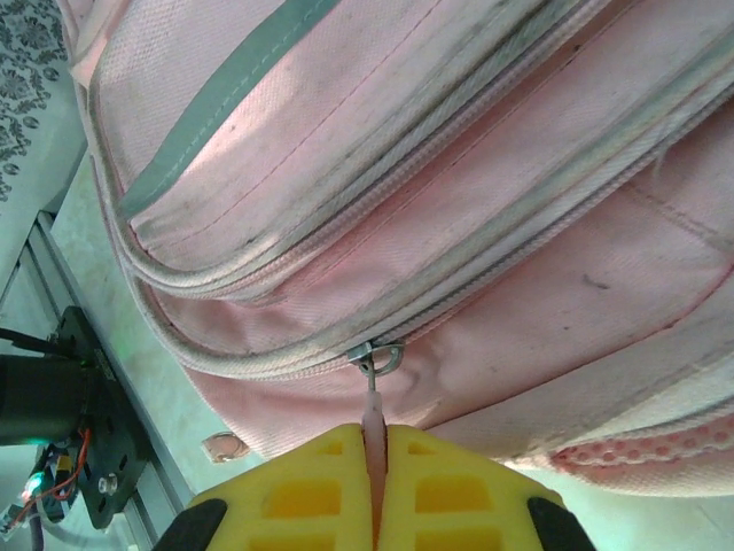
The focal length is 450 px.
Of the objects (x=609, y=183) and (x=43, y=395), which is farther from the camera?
(x=43, y=395)

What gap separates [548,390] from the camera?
0.107m

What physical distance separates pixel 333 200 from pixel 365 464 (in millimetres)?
65

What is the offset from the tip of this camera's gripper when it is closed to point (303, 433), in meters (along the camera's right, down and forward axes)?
(-0.018, 0.006, 0.029)

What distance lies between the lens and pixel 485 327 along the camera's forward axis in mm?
114

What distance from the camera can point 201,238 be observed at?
0.133 m

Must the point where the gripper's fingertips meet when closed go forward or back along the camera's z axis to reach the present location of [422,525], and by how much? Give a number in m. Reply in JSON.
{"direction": "back", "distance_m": 0.034}

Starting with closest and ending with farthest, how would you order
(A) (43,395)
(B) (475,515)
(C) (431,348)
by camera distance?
1. (B) (475,515)
2. (C) (431,348)
3. (A) (43,395)

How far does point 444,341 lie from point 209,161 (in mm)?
88

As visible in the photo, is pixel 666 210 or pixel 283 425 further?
pixel 283 425

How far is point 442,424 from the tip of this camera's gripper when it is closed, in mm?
31

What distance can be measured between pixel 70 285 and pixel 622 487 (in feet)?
1.608

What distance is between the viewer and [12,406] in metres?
0.294

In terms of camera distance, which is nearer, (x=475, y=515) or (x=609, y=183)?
(x=475, y=515)

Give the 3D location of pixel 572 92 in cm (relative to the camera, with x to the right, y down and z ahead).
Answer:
(4.7, -4.3, 10.2)

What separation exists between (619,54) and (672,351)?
6.6 cm

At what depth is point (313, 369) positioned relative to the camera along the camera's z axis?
116 millimetres

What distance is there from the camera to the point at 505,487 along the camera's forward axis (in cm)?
6.7

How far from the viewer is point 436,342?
117 mm

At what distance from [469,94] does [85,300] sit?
1.383 feet

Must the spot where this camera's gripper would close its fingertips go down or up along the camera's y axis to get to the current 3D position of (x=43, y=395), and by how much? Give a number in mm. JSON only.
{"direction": "down", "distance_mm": 44}

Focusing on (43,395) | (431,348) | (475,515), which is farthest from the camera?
(43,395)

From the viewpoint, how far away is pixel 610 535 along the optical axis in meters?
0.137

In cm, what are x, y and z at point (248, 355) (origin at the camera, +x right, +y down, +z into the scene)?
(-3.1, 2.0, 11.8)

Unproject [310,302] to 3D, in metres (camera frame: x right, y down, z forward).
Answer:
(-0.015, 0.006, 0.122)

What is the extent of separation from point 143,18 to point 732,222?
20.1 cm

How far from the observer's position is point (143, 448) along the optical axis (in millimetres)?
296
